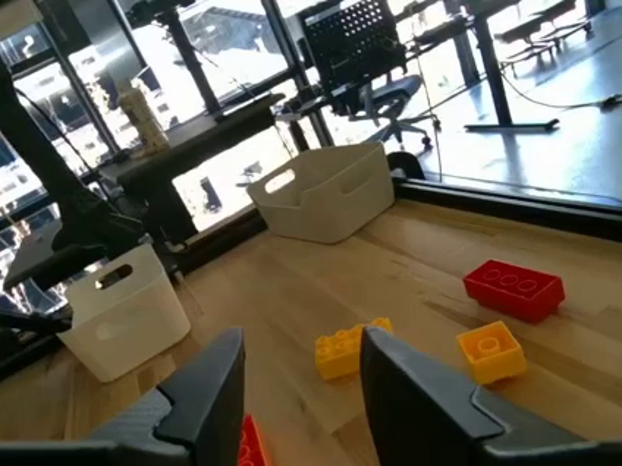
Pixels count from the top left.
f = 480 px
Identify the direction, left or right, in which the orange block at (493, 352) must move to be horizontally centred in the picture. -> left
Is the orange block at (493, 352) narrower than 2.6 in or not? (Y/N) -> Y
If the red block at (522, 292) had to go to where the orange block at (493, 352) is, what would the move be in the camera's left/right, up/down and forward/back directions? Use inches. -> left 1.6 / down 1.4 / back 1.5
